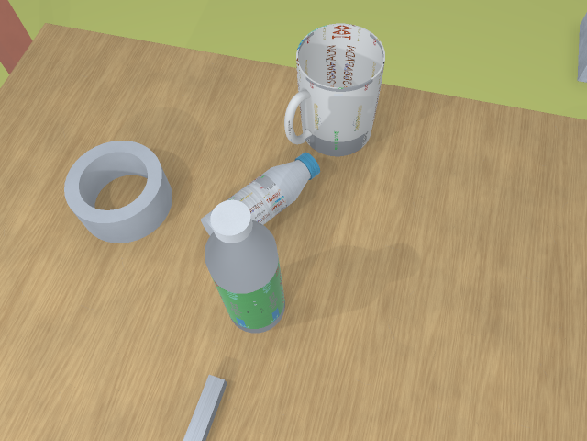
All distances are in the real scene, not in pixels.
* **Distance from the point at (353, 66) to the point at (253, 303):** 32 cm
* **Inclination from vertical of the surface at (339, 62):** 1°
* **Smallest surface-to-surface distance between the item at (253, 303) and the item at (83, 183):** 12 cm
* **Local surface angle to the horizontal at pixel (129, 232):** 90°
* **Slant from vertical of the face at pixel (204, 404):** 90°
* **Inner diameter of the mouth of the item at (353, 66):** 9 cm
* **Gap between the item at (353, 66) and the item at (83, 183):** 14 cm
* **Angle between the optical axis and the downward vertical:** 28°
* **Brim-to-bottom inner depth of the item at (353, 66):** 12 cm
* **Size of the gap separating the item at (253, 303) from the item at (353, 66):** 15 cm
